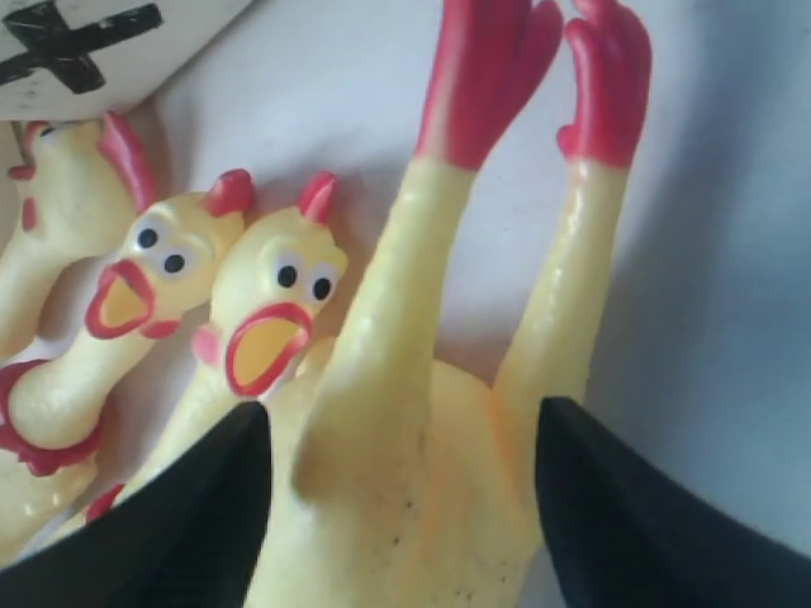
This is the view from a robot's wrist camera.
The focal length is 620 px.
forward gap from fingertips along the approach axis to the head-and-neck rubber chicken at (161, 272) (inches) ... 3.6
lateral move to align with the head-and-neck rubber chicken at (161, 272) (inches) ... left 3.0
